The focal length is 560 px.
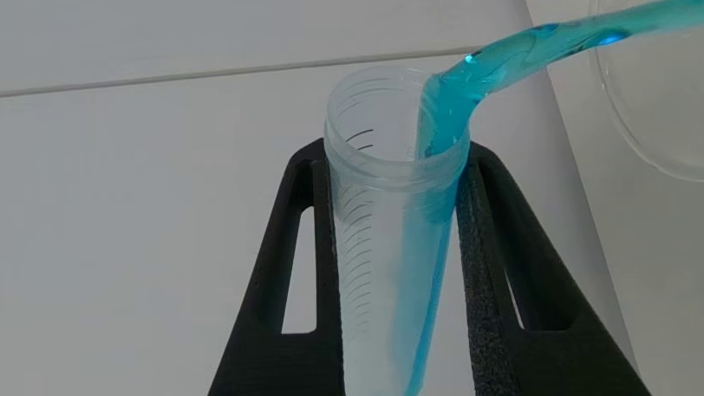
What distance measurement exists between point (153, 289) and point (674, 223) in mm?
324

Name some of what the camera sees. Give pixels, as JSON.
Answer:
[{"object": "tube", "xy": [384, 255]}]

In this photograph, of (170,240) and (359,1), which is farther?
(359,1)

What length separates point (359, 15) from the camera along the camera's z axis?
1.475 feet

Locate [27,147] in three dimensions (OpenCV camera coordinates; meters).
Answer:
(-0.242, -0.038, 0.413)

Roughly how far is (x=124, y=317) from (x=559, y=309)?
1.125ft

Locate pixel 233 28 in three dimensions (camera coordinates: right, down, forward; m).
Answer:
(-0.095, -0.137, 0.445)

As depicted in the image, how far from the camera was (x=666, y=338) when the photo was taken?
13.23 inches

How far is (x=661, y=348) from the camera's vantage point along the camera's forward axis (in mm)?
344

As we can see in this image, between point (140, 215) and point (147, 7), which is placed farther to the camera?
point (147, 7)

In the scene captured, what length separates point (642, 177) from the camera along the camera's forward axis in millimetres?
339

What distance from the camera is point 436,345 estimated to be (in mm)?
359

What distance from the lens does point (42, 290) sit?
1.241 ft

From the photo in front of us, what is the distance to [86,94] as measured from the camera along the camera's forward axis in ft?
1.40

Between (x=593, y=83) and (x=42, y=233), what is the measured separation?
397 millimetres

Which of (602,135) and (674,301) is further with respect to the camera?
(602,135)

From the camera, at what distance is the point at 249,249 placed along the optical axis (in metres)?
0.38

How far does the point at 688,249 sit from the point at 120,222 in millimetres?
359
